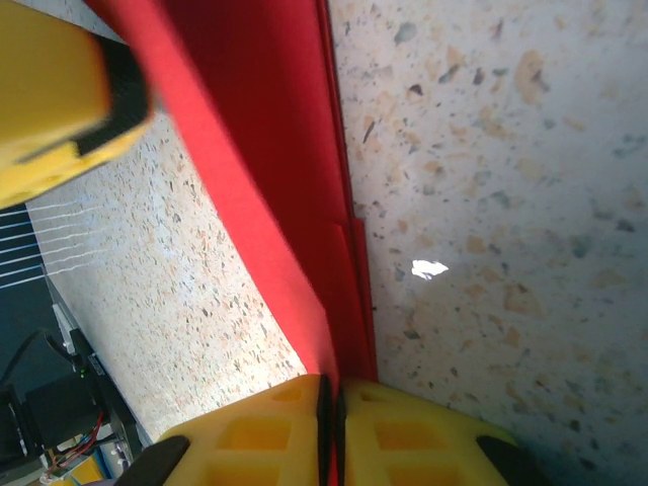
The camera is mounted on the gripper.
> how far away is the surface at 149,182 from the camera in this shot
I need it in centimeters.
Around 15.5 centimeters.
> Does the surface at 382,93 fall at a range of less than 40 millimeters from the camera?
no
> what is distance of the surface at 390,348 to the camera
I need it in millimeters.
About 79 millimeters from the camera.
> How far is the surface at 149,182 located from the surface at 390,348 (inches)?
Somewhere around 4.8 inches.
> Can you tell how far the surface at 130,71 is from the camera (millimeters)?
The camera is 78 millimeters from the surface at 130,71.
